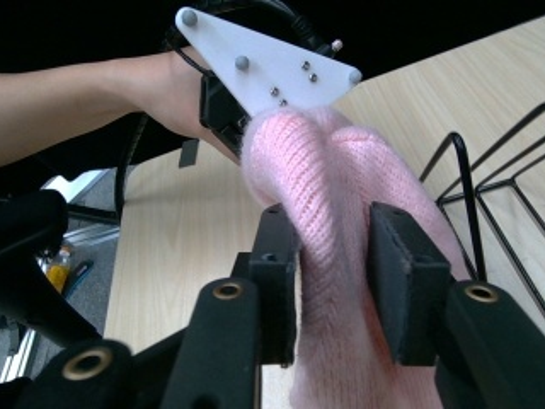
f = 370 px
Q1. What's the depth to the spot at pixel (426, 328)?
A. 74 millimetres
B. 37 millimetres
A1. A

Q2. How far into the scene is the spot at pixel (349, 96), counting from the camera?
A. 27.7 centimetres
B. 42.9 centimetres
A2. B

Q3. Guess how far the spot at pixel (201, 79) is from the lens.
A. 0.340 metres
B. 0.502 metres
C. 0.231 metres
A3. C

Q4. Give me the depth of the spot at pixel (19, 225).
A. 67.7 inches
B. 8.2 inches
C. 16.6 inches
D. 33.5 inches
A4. C

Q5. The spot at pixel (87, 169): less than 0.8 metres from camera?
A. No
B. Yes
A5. A

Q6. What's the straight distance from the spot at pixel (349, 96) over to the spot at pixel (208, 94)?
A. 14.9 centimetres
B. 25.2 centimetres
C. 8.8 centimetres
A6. B

